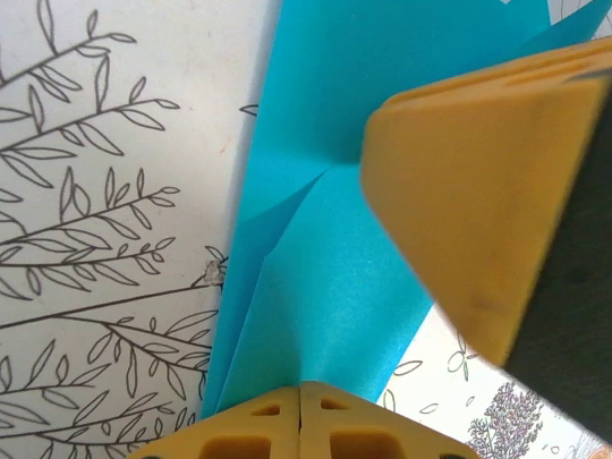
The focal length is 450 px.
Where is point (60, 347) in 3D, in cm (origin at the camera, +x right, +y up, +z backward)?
(-3.7, -1.8, -6.5)

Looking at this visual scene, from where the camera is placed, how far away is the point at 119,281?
68mm

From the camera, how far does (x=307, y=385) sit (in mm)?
88

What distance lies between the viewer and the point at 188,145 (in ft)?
0.23

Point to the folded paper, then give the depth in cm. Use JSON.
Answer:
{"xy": [330, 252], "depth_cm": 8.8}

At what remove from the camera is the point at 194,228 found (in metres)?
0.07

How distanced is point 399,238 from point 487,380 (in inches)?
3.63

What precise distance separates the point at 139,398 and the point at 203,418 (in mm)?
14

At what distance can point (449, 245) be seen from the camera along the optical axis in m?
0.06

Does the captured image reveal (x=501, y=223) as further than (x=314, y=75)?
No

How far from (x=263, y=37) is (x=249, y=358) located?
5.7 cm

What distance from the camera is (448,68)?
9.6 cm

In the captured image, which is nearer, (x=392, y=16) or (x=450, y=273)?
(x=450, y=273)

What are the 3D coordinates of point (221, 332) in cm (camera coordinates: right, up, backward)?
(-1.5, -1.9, -8.0)

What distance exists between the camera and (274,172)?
7.8 cm

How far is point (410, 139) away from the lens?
0.07 meters

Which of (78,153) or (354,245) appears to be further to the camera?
(354,245)

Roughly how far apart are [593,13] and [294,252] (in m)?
0.11
